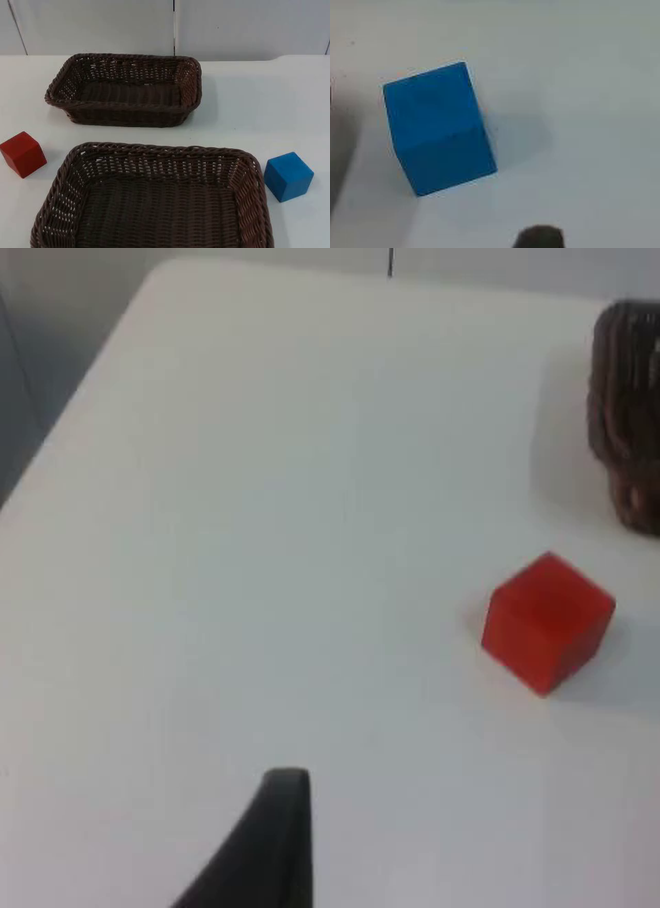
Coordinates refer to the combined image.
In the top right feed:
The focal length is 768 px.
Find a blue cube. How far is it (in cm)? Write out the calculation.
Pixel: (439, 129)
Opposite edges: (419, 74), (454, 186)
Size in the image = √((454 − 419)² + (186 − 74)²) = 117 px
Actual size ≈ 6.7 cm
Distance = focal length × actual size ÷ size in the image = 768 × 6.7 ÷ 117 = 44.0 cm
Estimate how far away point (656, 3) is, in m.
0.533
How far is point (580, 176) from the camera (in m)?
0.447
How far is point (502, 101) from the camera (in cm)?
48.6
